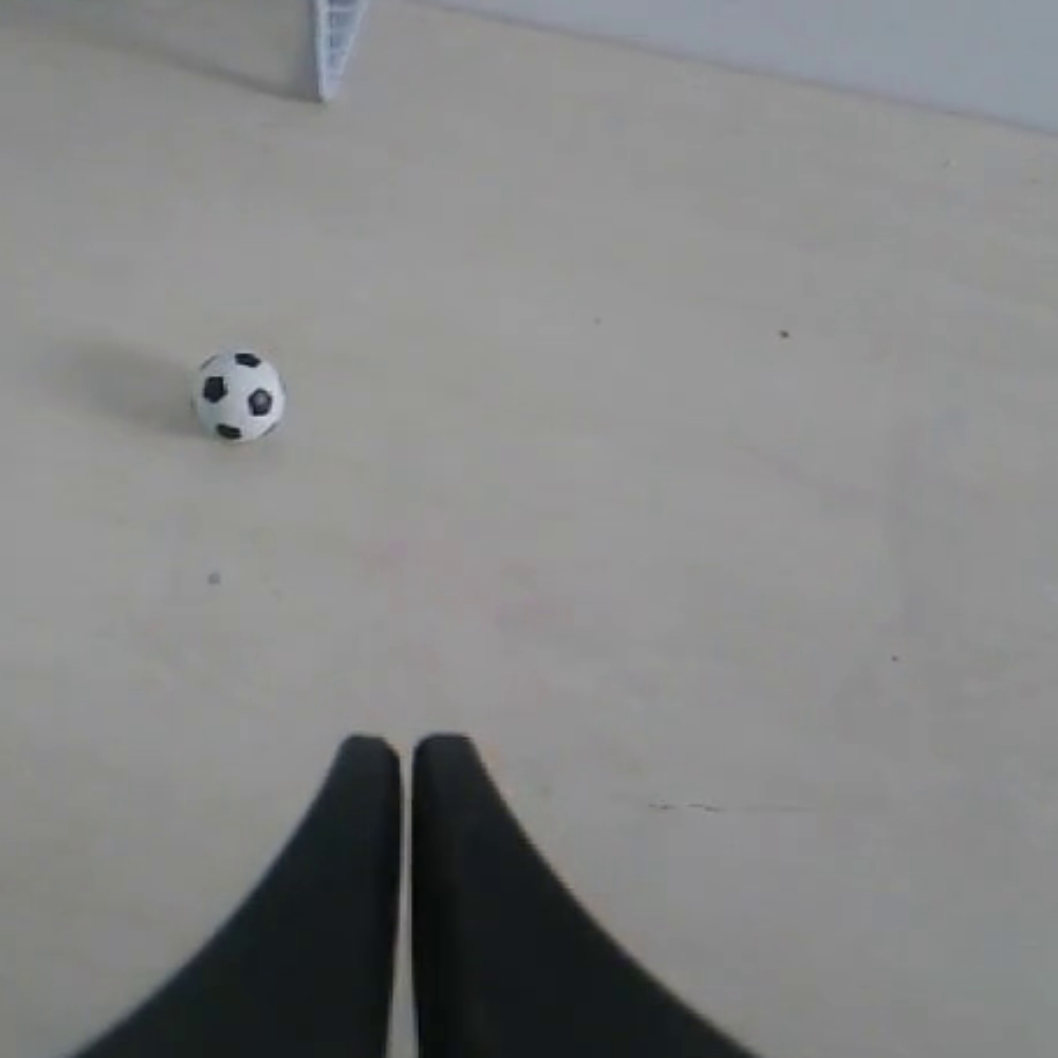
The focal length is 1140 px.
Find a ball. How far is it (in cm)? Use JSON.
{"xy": [236, 384], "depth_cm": 43.1}
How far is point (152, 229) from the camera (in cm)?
51.7
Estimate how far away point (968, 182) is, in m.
0.559
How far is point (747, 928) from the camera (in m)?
0.372
